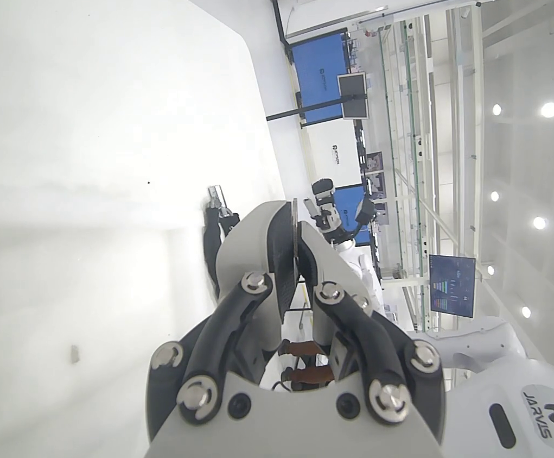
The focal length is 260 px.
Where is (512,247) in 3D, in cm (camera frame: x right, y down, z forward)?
(389.4, 31.1, 393.6)

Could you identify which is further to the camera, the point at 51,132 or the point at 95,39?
the point at 95,39

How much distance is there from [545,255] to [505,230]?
28.39 inches

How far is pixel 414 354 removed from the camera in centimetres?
7.0

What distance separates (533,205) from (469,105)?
1.843 meters

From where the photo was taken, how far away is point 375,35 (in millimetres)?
3921

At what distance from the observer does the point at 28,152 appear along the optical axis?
18.1 cm

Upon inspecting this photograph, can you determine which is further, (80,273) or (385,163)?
(385,163)

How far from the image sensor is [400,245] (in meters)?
5.551

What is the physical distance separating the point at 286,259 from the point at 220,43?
54.8 centimetres

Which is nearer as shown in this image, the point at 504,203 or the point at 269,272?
the point at 269,272

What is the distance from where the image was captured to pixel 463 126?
3982 mm

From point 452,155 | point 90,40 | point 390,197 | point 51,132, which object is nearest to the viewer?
point 51,132

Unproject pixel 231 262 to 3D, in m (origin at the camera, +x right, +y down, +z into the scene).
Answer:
(-0.018, 0.014, 0.106)

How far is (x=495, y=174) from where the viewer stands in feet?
13.101

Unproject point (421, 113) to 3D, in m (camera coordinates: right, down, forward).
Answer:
(2.609, -2.085, 4.397)

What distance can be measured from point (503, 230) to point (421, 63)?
3.146m

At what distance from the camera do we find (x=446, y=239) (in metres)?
5.056

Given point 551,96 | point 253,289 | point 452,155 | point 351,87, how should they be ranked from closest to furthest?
point 253,289, point 351,87, point 551,96, point 452,155

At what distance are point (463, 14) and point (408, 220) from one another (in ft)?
11.770

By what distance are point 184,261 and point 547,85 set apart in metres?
4.914

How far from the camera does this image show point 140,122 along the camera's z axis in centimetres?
28.5

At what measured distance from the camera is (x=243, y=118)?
0.563 metres
